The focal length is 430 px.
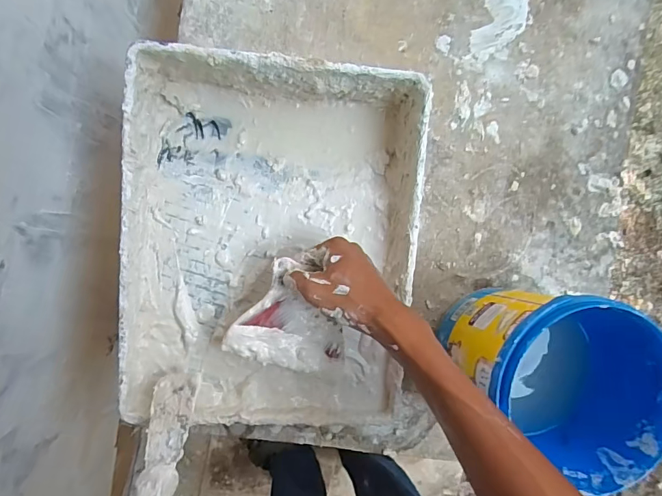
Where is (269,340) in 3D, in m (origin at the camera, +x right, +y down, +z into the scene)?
(-0.060, 0.089, 0.410)

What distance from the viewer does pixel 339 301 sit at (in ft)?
1.175

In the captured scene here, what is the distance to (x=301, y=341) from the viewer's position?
0.417 meters

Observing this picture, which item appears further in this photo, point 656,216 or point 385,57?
point 656,216

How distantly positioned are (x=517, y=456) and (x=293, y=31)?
0.457 metres

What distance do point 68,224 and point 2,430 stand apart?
0.217 m

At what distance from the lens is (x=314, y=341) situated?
421mm

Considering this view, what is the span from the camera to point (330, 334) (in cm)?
42.9

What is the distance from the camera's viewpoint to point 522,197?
0.523 metres

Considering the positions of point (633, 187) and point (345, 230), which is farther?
point (633, 187)

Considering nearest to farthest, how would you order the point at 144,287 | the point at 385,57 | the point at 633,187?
the point at 144,287 < the point at 385,57 < the point at 633,187

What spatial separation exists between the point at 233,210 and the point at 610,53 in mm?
493

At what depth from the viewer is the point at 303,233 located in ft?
1.491

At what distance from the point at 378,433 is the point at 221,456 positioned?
63.9cm

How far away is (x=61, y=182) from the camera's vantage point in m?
0.431

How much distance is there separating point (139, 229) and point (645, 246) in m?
1.432

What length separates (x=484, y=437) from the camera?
0.295 metres

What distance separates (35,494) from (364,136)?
592mm

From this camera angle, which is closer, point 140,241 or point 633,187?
point 140,241

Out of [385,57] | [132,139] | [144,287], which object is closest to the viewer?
[132,139]

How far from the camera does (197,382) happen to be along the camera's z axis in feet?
1.312

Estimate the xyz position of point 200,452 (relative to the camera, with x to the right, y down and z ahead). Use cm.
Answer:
(-30.4, 47.3, 98.3)

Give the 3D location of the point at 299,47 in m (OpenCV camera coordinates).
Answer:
(-0.036, -0.226, 0.482)
